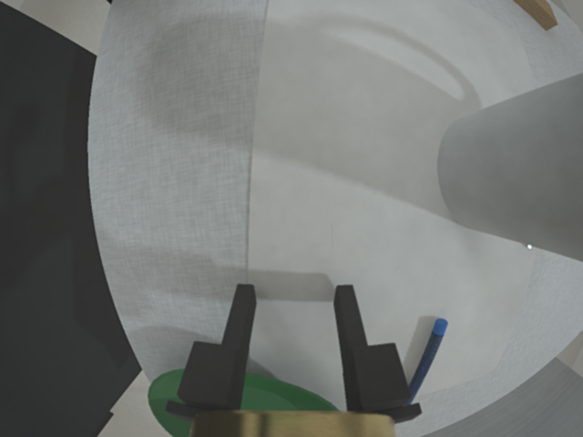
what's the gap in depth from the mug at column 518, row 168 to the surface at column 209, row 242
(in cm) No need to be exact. ~8 centimetres
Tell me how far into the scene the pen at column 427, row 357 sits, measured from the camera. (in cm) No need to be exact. ~14 centimetres
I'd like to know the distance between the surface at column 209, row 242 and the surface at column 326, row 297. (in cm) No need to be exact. ~8 centimetres
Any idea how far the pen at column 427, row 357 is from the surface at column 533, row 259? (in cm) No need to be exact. ~14 centimetres
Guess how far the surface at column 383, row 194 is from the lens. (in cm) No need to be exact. ~13 centimetres
